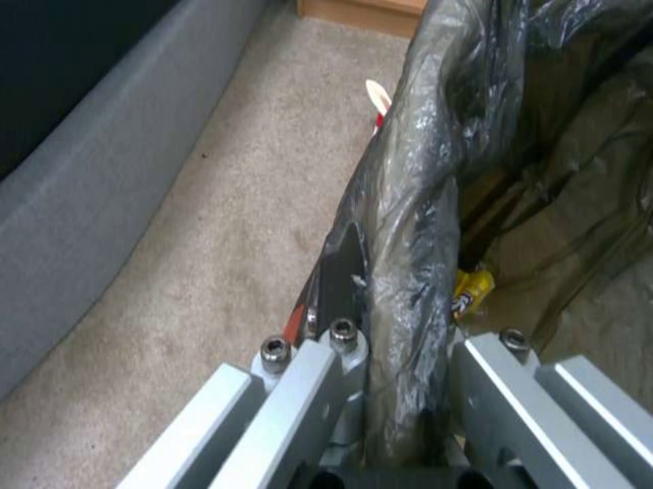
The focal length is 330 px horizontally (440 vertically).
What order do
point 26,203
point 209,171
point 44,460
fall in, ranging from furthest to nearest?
point 209,171, point 44,460, point 26,203

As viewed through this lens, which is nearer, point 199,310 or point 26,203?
point 26,203

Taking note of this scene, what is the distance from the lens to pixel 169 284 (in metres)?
0.556

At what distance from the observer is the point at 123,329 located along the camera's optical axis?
1.713 feet

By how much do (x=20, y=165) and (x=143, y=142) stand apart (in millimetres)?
170

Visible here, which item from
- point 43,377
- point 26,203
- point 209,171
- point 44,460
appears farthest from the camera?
point 209,171

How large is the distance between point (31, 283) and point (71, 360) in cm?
11.8

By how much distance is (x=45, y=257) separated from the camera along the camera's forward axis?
43.3cm

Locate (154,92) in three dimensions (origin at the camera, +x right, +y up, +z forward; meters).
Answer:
(-0.279, 0.191, 0.529)

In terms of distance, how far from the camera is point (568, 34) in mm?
147

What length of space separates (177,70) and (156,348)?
0.354 meters

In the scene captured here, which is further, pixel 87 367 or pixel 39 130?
pixel 87 367

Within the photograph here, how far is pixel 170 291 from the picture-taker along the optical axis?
550 millimetres

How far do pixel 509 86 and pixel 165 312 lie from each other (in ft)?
1.750

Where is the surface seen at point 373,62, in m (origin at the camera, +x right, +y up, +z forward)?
(0.112, 0.340, 0.797)

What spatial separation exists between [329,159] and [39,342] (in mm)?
521

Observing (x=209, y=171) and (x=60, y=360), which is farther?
(x=209, y=171)

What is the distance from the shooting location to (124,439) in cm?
45.3

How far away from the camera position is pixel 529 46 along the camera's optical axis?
14.7 centimetres

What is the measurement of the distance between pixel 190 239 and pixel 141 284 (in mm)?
97

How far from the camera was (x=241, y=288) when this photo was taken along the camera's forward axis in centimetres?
55.0

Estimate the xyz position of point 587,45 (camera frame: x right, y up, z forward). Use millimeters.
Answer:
(123, 73, 156)

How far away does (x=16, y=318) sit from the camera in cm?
43.1
